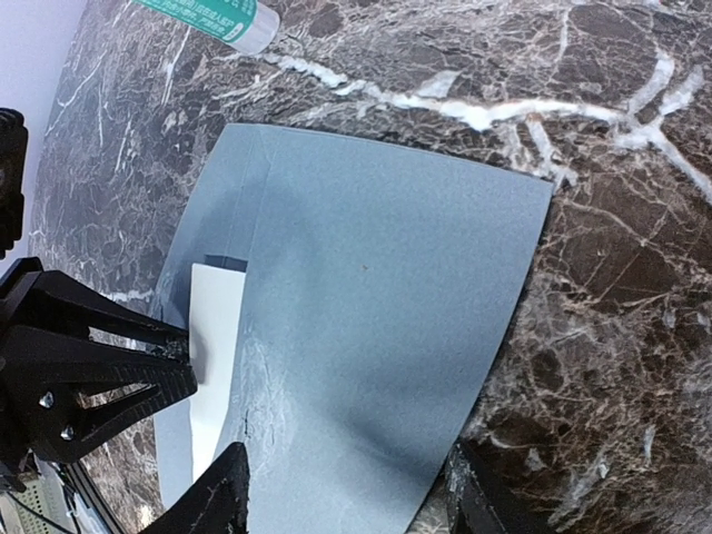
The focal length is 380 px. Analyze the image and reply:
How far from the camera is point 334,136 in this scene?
0.122 metres

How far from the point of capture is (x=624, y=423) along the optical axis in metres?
0.070

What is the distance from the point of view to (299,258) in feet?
0.413

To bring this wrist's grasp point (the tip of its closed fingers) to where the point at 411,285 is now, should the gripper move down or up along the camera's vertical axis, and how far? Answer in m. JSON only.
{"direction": "up", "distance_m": 0.047}

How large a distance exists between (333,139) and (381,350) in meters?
0.069

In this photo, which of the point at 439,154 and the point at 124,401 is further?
the point at 124,401

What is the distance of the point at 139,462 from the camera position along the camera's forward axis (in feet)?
0.682

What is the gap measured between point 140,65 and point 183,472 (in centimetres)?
27.3

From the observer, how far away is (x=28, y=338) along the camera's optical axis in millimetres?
106

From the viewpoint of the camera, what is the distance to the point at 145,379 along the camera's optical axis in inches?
5.25

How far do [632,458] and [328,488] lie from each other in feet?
0.311

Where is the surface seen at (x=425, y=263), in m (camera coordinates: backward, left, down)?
(-0.102, -0.022, -0.001)

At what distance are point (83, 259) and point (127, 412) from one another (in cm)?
19.3

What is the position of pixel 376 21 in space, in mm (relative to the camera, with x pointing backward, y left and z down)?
(-114, -11, -86)

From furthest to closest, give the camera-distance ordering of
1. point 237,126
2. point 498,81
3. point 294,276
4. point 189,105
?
point 189,105, point 237,126, point 294,276, point 498,81

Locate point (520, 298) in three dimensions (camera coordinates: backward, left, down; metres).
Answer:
(-0.088, -0.043, 0.008)

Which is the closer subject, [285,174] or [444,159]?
[444,159]

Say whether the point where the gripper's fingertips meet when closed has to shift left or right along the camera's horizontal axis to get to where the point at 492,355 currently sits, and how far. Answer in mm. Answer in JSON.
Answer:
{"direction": "right", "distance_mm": 37}

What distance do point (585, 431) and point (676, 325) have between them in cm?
3.4

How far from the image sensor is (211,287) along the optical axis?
0.498ft

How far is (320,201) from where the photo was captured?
4.82 inches

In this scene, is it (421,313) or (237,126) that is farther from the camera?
(237,126)

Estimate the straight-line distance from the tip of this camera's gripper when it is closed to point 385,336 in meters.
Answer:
0.037

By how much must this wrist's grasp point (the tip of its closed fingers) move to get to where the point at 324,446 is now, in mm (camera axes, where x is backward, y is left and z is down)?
(-23, 7, 7)

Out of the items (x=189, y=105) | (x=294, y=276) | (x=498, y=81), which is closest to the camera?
(x=498, y=81)

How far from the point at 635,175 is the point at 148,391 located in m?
0.185

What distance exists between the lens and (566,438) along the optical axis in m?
0.078
